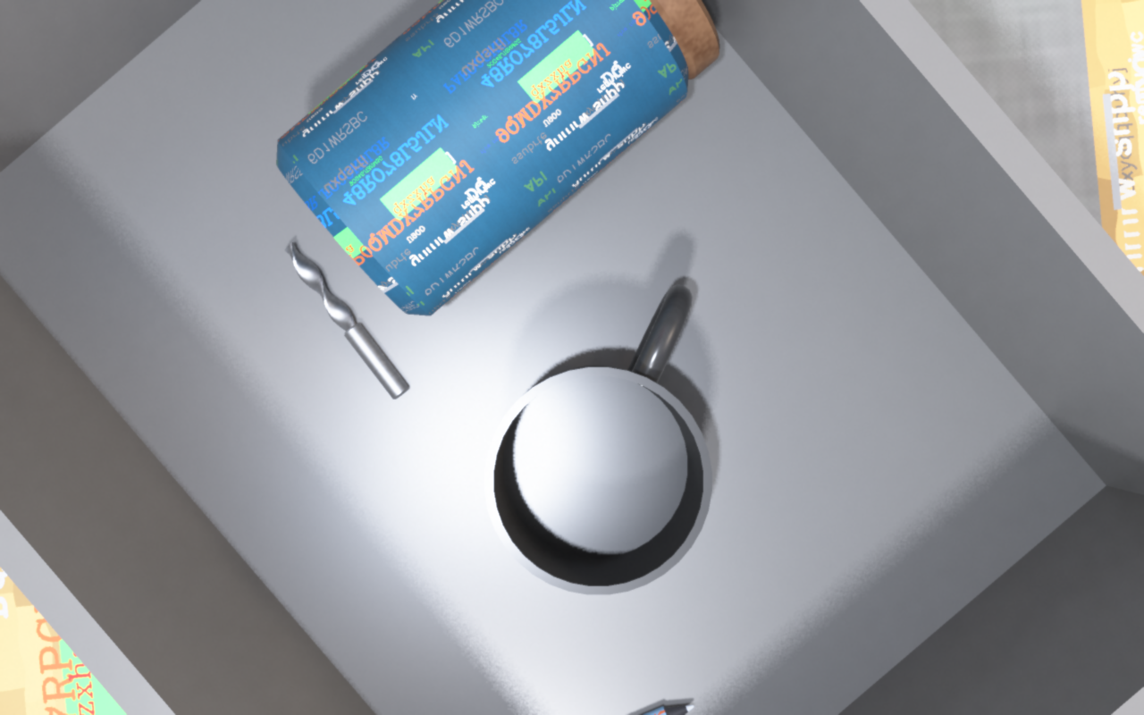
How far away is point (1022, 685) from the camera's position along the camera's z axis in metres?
0.482

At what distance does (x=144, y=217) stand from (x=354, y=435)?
0.394 feet

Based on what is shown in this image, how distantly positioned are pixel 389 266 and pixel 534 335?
101 millimetres

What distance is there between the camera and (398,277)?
504 millimetres

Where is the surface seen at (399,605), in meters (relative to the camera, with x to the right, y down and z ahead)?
(-0.069, 0.098, 0.587)

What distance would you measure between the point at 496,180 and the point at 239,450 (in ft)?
0.548

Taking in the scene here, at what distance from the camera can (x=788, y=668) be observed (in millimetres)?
587

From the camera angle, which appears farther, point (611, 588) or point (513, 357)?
point (513, 357)

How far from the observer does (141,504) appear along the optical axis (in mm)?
530

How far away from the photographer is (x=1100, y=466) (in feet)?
1.875

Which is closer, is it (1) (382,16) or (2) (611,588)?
(2) (611,588)

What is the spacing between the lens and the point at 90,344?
587 millimetres

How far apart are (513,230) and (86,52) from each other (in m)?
0.176

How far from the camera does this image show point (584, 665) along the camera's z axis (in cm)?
58.7

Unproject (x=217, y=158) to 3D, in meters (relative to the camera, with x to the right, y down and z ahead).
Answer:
(-0.140, -0.079, 0.587)

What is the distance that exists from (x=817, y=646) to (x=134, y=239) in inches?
12.40

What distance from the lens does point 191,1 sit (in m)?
0.580

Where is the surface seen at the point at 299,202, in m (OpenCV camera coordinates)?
(-0.108, -0.061, 0.587)

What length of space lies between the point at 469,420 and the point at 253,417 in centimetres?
8.6

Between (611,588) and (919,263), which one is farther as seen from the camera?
(919,263)

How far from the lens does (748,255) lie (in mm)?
587
